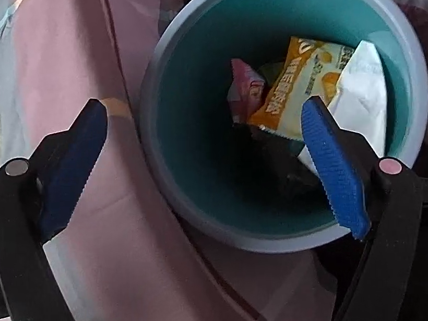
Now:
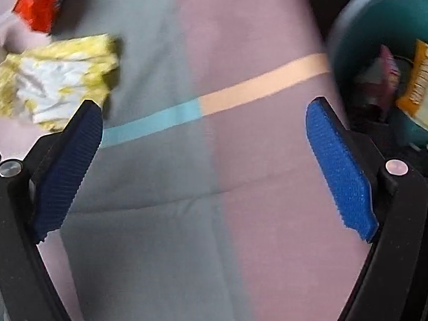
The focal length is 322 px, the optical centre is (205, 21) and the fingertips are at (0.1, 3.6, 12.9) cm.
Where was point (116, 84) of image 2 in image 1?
out of view
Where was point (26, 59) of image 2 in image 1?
out of view
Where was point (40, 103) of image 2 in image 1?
out of view
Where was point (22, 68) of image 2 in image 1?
out of view
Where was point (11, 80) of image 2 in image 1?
out of view
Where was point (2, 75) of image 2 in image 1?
out of view
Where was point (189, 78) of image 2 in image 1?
[28, 139]
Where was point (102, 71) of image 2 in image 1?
out of view
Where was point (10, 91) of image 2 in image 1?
out of view
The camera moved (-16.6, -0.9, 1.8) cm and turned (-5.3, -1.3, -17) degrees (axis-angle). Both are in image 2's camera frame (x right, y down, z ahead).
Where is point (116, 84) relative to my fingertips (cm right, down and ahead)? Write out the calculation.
Same point in image 1: out of view, so can't triangulate
Depth ≈ 26.7 cm
Right of the camera ≈ -7.7 cm
Down from the camera ≈ 5.4 cm
Offset = (right, down, depth) - fingertips = (-7.7, 5.4, 26.7) - (0.1, 3.6, 12.9) = (-7.8, 1.8, 13.8) cm
Between the fingers? no
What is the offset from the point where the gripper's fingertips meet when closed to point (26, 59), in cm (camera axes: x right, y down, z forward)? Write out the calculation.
Same point in image 1: out of view, so can't triangulate
Depth ≈ 28.7 cm
Right of the camera ≈ -18.0 cm
Down from the camera ≈ 3.8 cm
Offset = (right, down, depth) - fingertips = (-18.0, 3.8, 28.7) - (0.1, 3.6, 12.9) = (-18.1, 0.2, 15.8) cm
Between the fingers? no
